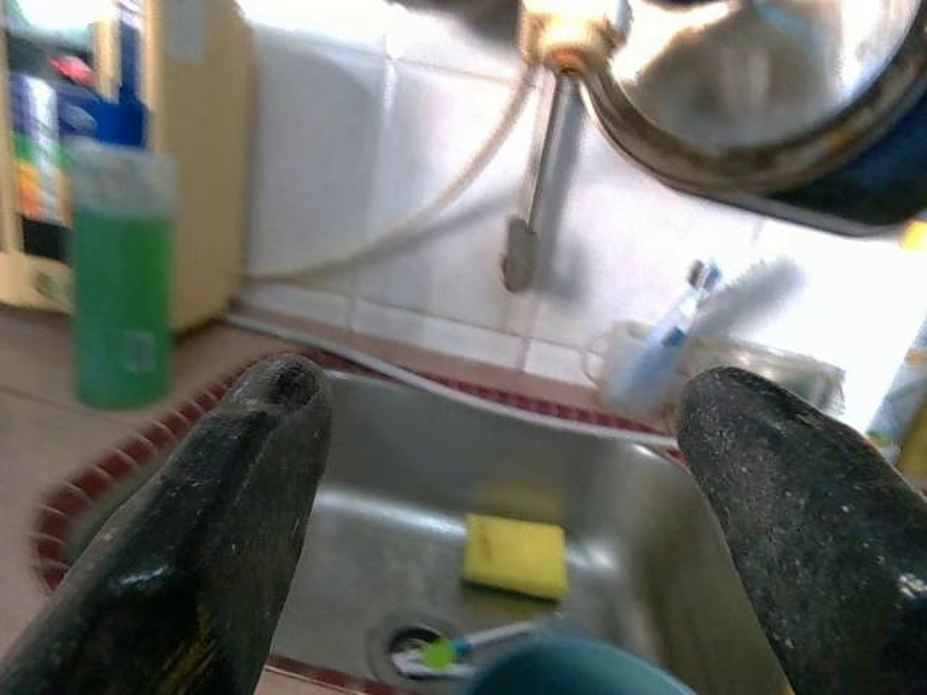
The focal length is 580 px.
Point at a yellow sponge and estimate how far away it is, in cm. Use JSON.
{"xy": [516, 556], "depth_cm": 54.0}
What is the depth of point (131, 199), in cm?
35.5
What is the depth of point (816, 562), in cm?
6.7
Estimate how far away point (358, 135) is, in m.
0.57
